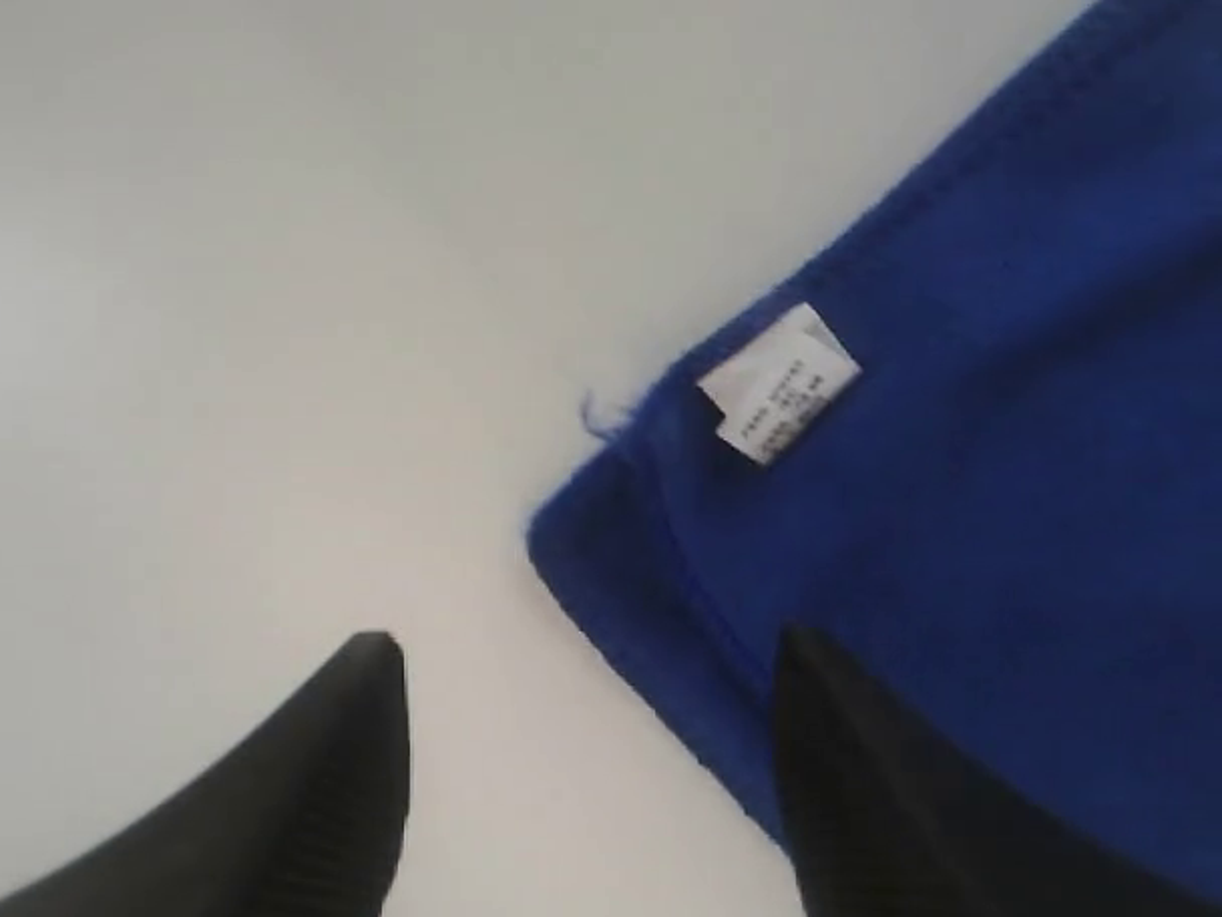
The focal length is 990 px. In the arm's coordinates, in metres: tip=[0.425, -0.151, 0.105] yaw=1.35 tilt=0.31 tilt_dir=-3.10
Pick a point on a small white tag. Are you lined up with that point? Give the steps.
Small white tag: at (780, 385)
Spot straight below the gripper: (616, 567)
Offset right in the picture ≈ 0.033 m
Offset up in the picture ≈ 0.037 m
Picture right, in the arm's axes = (cos(yaw), sin(yaw)) = (cos(1.35), sin(1.35)) = (0.219, 0.976)
Picture up, in the arm's axes = (-sin(yaw), cos(yaw)) = (-0.976, 0.219)
Move = offset right × picture right + offset up × picture up = 0.033 × (0.219, 0.976) + 0.037 × (-0.976, 0.219) = (-0.029, 0.040) m
Goal = tip + move = (0.425, -0.151) + (-0.029, 0.040) = (0.396, -0.111) m
Distance to move = √((-0.029)² + 0.040²) = 0.049 m
Lined up (within 0.02 m)? 0.049 ≥ 0.02, so no
